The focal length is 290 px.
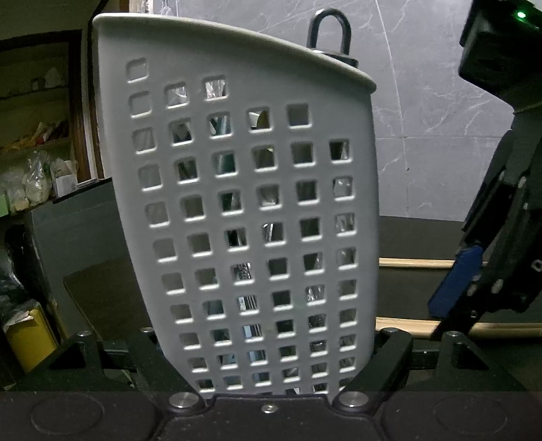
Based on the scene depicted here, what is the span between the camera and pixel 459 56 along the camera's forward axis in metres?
0.344

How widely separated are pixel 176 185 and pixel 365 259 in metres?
0.055

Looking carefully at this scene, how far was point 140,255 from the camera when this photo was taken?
7.1 centimetres

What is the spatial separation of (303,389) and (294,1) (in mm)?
684

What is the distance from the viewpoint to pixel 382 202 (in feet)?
1.699

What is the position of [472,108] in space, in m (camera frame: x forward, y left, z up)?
(0.359, -0.327, 0.191)

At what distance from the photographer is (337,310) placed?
82 mm

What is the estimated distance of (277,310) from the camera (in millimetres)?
79

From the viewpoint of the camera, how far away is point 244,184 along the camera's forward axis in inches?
2.72

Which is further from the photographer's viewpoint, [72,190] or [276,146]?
[72,190]

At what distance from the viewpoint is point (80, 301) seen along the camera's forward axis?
0.287 m

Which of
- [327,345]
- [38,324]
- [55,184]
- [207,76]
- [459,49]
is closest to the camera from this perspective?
[207,76]

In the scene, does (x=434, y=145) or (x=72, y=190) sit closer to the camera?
(x=434, y=145)

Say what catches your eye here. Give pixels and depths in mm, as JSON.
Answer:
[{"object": "grey perforated utensil basket", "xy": [247, 211], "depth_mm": 71}, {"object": "yellow bin", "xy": [30, 339], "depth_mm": 985}]

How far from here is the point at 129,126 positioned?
0.063 m

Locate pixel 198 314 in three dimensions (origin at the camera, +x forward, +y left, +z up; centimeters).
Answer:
(7.8, 2.1, -2.7)

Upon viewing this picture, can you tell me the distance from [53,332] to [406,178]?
173.8 centimetres

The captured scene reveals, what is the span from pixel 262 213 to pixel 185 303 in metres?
0.034
